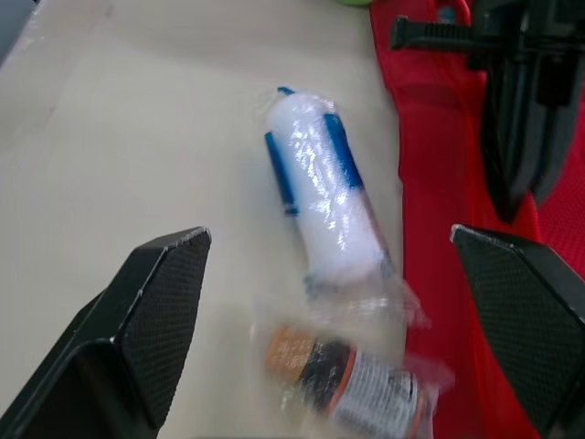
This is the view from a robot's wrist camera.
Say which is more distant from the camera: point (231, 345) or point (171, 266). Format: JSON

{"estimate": "point (231, 345)"}

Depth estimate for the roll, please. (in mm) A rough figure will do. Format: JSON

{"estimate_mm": 150}

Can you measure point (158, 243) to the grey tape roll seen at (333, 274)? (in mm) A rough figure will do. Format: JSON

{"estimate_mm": null}

